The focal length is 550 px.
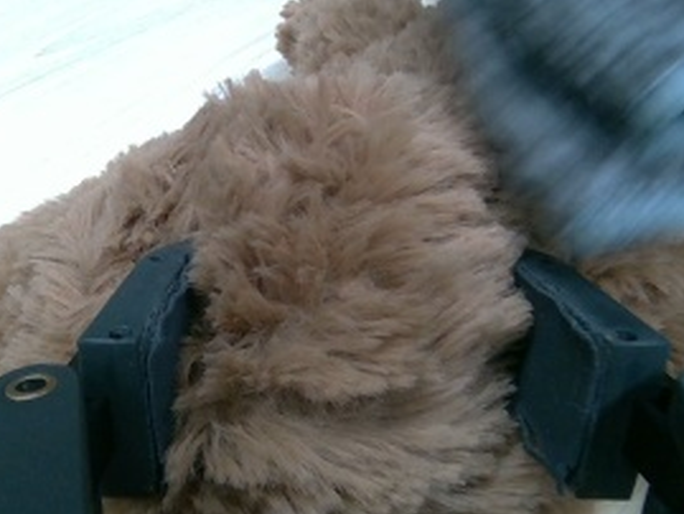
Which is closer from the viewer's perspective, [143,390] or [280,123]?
[143,390]

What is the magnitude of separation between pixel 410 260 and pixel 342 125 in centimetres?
3.1

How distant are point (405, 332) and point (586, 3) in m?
0.078

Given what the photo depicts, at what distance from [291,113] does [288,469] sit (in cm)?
6.5

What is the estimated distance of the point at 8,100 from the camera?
0.738ft

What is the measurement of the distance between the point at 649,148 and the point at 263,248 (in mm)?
78

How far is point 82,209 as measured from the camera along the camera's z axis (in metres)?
0.119

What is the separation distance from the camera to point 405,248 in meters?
0.092

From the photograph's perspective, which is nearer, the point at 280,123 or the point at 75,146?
the point at 280,123

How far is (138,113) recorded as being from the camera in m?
0.228

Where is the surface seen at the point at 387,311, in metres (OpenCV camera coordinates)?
(0.007, 0.009, 0.088)

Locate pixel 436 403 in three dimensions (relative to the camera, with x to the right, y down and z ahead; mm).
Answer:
(15, 23, 89)

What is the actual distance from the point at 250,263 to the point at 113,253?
0.036 metres

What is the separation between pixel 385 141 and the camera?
0.103 meters

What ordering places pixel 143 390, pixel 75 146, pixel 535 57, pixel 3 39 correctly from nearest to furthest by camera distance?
pixel 143 390 → pixel 535 57 → pixel 75 146 → pixel 3 39

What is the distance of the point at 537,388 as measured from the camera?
0.089 m

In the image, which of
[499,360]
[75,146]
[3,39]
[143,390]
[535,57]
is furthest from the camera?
[3,39]

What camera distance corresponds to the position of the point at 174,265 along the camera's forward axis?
9.1 centimetres

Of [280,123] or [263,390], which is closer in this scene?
[263,390]

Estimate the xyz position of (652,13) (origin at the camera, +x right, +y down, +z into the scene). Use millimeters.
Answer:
(59, -47, 110)

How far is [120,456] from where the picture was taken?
0.242ft

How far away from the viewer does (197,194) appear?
108 mm
